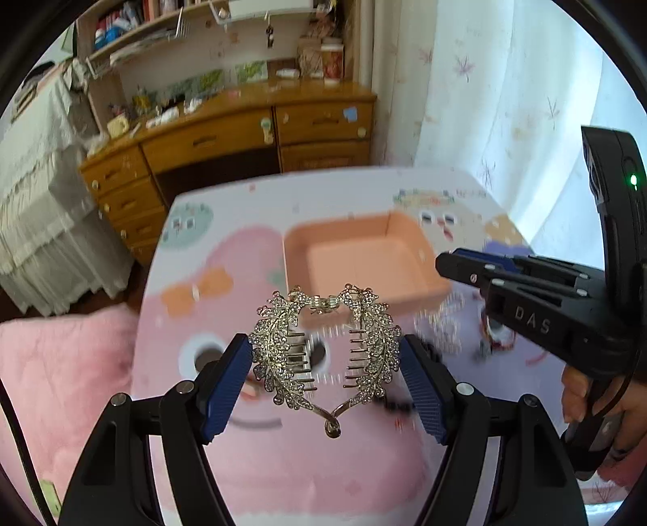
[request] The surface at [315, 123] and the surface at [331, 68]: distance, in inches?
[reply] Best guess: 11.4 inches.
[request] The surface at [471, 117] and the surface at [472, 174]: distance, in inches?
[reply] Best guess: 5.5 inches.
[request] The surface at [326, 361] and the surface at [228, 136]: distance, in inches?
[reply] Best guess: 30.6 inches.
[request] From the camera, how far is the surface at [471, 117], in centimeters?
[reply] 40.6 centimeters from the camera.
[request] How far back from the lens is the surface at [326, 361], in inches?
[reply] 10.0 inches.
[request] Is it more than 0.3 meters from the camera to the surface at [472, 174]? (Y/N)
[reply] Y.
